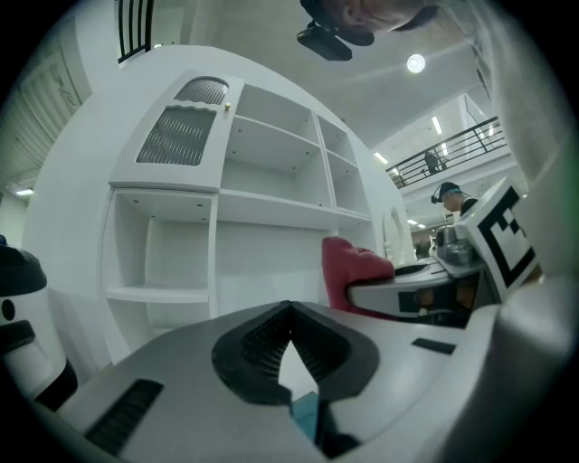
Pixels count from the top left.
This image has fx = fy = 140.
Input: So how far away from us is pixel [176, 211] in this picture? No need to be exact.
Output: 36 cm.
Input: So how far away from us is pixel [337, 254] in this picture? No need to be exact.
Output: 14 cm.
Input: So how far away from us is pixel [375, 240] in this picture? No need to be exact.
Output: 62 cm.
Input: So how far away from us is pixel [376, 200] in this picture? No need to be exact.
Output: 127 cm.
Input: So how far away from us is pixel [331, 187] in this picture? No need to be exact.
Output: 53 cm.
Input: So how far away from us is pixel [237, 278] in this picture? No need to be exact.
Output: 54 cm.
Input: What distance separates pixel [176, 211] from pixel [403, 310]? No need to be exact.
Output: 54 cm.
Input: Give the depth of pixel [403, 310] relative to the camera. No need to be exact.
Output: 9 cm.
